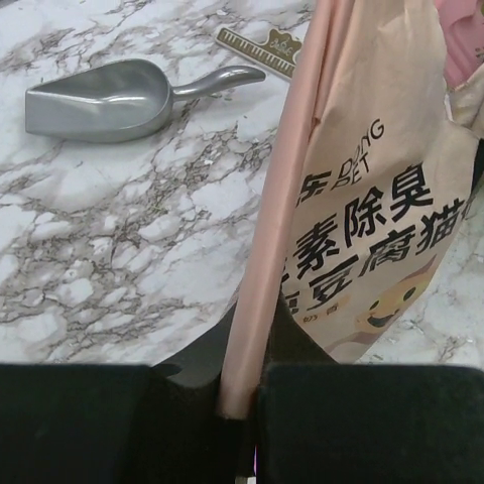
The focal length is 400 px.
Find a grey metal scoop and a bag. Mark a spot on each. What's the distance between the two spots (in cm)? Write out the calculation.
Grey metal scoop: pixel (118, 101), depth ≈ 41.3 cm
Bag: pixel (382, 204), depth ≈ 16.4 cm
Difference in the image plane ≈ 25.2 cm
Depth difference = 41.3 - 16.4 = 24.9 cm
Straight-line distance = √(difference in the image plane² + depth difference²) = √(25.2² + 24.9²) = 35.4 cm
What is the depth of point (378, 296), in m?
0.216
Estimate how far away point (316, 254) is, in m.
0.158
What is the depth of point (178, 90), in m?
0.388
